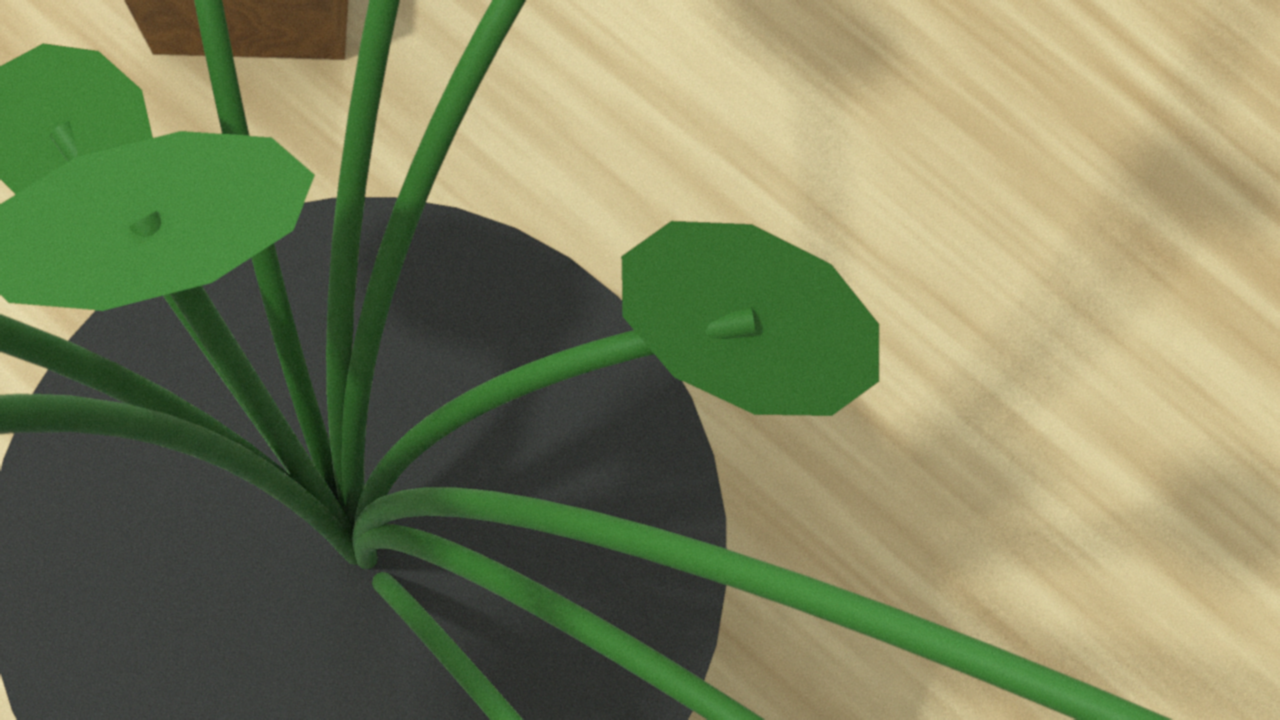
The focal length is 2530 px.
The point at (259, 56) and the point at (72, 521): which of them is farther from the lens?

the point at (259, 56)

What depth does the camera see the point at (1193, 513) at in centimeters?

about 59.8 centimeters

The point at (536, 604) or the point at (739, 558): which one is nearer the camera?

the point at (739, 558)

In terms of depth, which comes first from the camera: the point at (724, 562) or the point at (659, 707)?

the point at (724, 562)

